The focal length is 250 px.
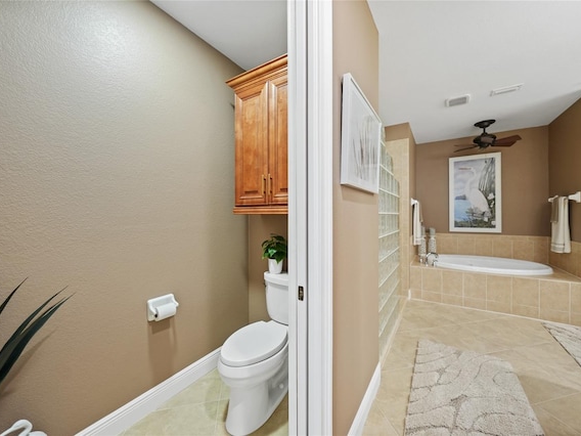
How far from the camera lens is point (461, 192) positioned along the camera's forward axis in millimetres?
3812

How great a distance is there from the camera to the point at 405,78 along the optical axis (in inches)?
87.3

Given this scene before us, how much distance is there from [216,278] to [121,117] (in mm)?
1233

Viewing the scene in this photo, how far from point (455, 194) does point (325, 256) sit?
3840 mm

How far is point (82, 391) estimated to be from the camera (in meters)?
1.27

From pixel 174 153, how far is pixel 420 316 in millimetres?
2955

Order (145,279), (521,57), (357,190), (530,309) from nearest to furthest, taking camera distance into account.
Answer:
(357,190) → (145,279) → (521,57) → (530,309)

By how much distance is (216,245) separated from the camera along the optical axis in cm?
197

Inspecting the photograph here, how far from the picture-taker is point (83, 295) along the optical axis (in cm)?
128

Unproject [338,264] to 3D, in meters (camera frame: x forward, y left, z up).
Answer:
(1.05, -0.20, -0.20)

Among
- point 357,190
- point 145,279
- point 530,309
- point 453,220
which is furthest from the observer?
point 453,220

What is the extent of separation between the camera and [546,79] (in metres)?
2.19

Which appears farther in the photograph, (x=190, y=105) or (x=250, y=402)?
(x=190, y=105)

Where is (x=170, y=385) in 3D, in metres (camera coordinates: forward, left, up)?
(1.62, 0.77, -1.08)

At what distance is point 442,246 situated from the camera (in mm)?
3991

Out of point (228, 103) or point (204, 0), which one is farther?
point (228, 103)

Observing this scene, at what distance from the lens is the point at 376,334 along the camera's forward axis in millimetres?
1673

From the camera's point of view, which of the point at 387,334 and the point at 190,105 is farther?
the point at 387,334

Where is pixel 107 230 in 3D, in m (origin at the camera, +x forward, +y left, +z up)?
(1.38, 0.99, -0.07)

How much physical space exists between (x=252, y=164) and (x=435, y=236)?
3.48 meters

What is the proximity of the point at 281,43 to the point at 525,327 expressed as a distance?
350 cm

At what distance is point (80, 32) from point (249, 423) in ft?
7.13

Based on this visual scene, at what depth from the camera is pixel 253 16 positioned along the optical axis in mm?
1581
